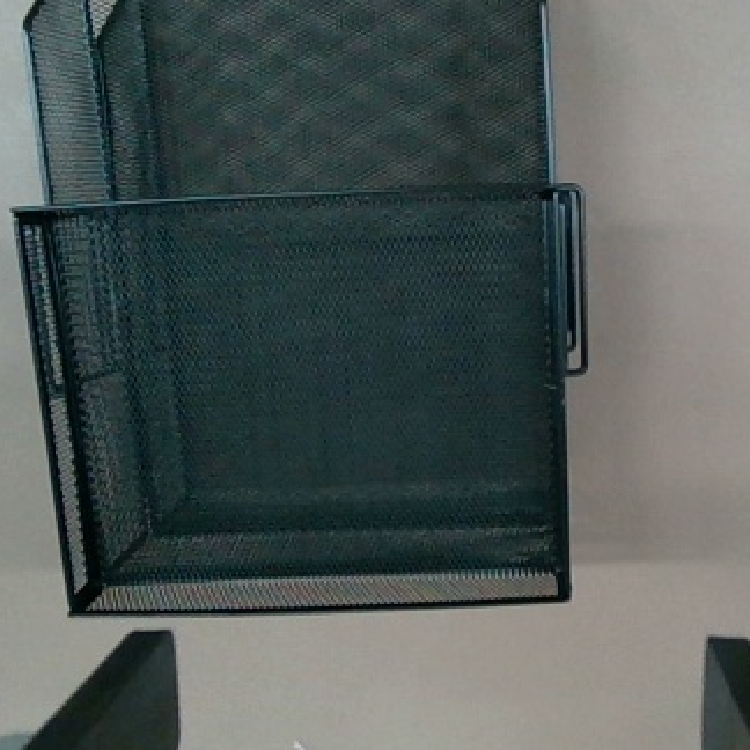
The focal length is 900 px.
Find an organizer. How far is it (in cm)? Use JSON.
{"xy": [304, 248], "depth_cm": 55.1}
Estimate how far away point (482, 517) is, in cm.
54.7
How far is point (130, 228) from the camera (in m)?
0.52
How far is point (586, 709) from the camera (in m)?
0.60
